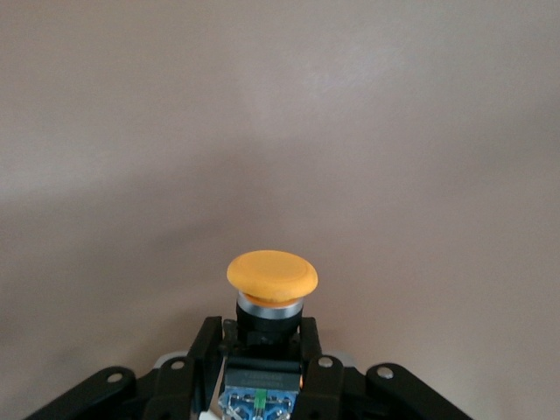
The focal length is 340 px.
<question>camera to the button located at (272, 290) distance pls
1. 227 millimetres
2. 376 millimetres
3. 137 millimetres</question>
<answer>3</answer>
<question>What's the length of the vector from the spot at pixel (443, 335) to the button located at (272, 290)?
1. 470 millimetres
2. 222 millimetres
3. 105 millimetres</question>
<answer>1</answer>
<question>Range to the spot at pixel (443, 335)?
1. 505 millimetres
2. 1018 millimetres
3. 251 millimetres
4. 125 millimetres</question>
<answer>1</answer>
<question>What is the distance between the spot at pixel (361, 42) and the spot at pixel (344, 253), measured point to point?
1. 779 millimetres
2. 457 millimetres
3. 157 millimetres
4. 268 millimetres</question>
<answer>4</answer>
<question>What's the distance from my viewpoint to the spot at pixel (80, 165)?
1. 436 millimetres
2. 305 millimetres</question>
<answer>1</answer>
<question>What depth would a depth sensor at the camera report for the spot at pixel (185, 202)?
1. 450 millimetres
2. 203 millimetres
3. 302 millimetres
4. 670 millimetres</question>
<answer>1</answer>
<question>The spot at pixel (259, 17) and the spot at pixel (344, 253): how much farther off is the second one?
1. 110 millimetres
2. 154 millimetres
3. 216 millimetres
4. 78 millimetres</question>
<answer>4</answer>
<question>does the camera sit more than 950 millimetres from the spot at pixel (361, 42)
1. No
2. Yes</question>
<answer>1</answer>
